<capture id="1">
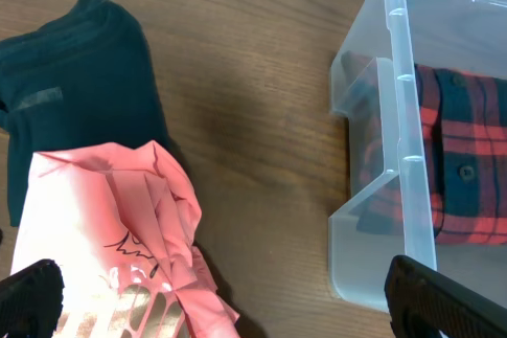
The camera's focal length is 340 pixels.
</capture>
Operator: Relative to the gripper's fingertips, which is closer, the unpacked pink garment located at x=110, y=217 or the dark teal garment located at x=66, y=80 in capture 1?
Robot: unpacked pink garment
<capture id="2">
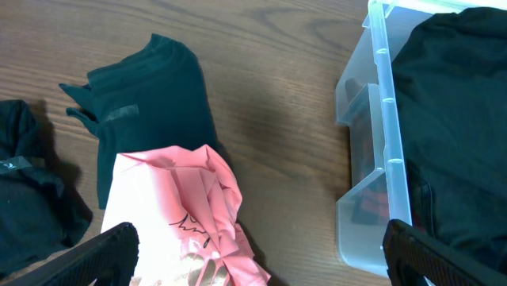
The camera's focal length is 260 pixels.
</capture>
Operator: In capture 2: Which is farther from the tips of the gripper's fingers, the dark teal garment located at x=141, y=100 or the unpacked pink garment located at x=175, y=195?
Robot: dark teal garment
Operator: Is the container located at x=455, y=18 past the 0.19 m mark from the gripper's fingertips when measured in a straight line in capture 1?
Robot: Yep.
